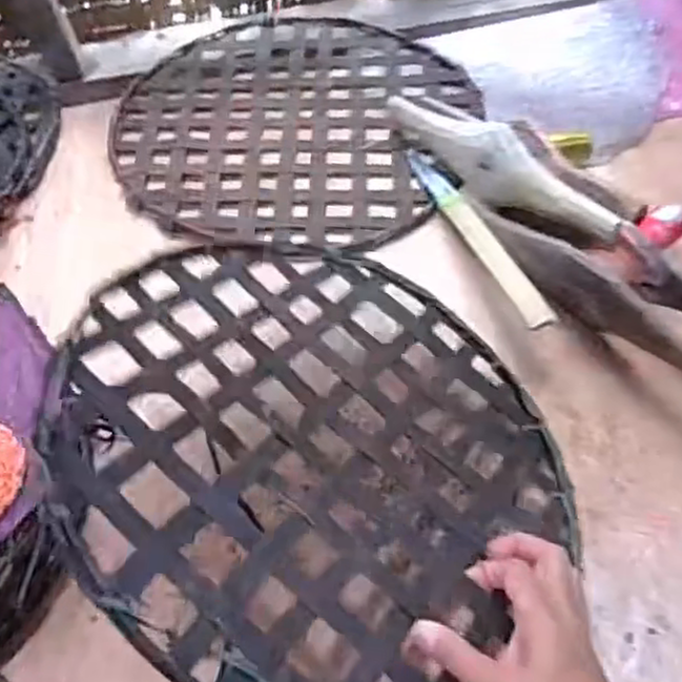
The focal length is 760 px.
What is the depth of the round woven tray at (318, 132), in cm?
81.4
